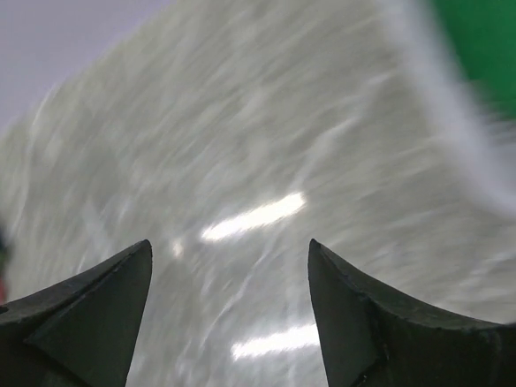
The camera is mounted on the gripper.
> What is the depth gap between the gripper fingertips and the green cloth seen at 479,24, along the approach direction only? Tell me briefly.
0.223 m in the pointing direction.
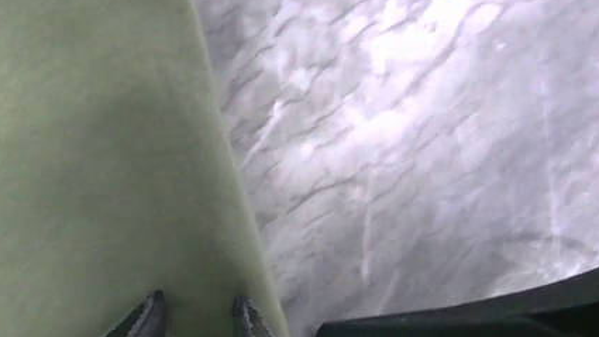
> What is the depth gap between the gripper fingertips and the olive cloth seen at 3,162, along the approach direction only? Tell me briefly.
0.007 m in the pointing direction.
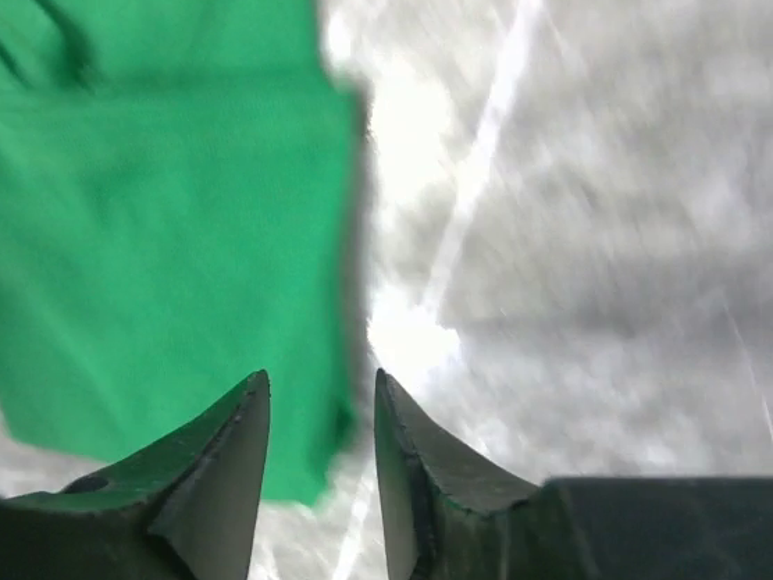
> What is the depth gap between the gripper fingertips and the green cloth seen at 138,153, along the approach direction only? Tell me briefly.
0.106 m in the pointing direction.
